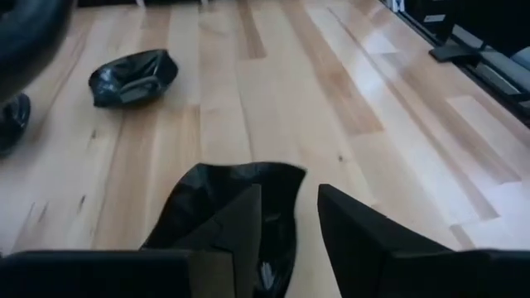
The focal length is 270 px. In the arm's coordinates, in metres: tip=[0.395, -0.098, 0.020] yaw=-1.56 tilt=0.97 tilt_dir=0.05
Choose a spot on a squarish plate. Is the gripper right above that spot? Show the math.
Squarish plate: pixel (208, 199)
Going straight down, the gripper lands at: (289, 250)
Error right in the image: about -0.054 m
Error up in the image: about 0.032 m
Image right, in the arm's axes = (cos(yaw), sin(yaw)) = (cos(-1.56), sin(-1.56)) = (0.011, -1.000)
Image up, in the arm's axes = (-sin(yaw), cos(yaw)) = (1.000, 0.011)
Move = error right * image right + error up * image up = -0.054 * (0.011, -1.000) + 0.032 * (1.000, 0.011) = (0.031, 0.054) m
Target = tip + move = (0.395, -0.098) + (0.031, 0.054) = (0.426, -0.044) m
Distance to move = sqrt(0.031^2 + 0.054^2) = 0.062 m
Lined up (within 0.02 m)? 0.062 >= 0.02, so no
